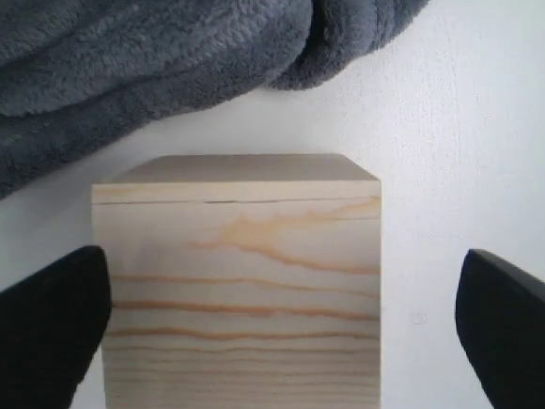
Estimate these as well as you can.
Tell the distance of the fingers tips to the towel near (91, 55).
Approximately 10.2 cm.
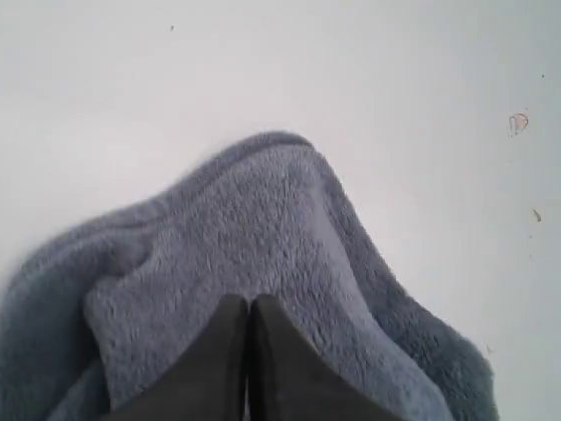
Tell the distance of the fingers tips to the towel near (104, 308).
Approximately 11.3 cm.
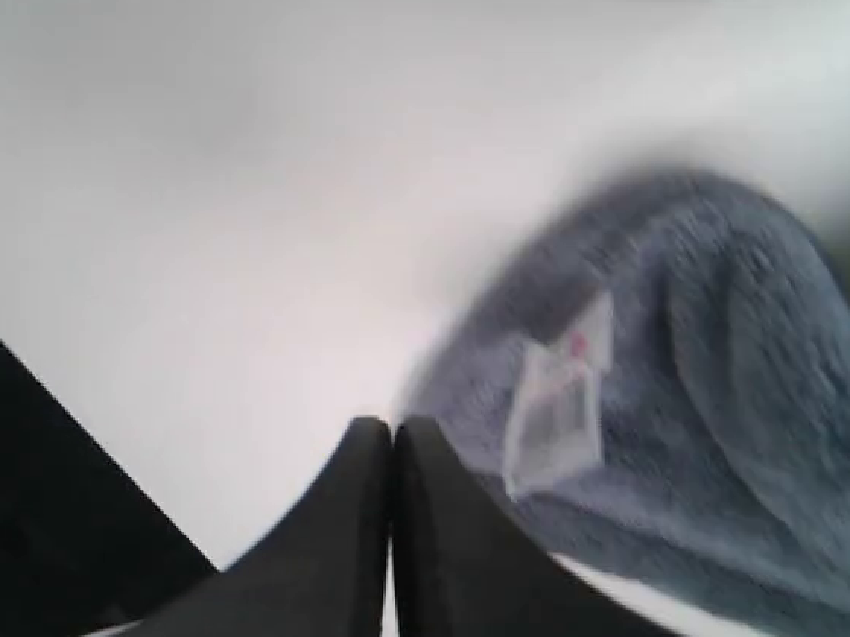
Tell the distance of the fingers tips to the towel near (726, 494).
Approximately 10.1 cm.
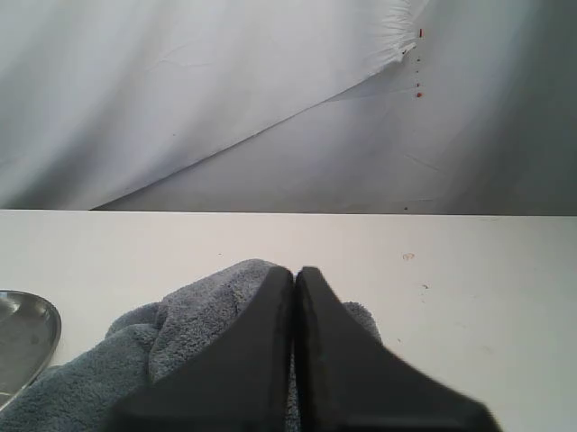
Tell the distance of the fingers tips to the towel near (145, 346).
Approximately 26.8 cm.
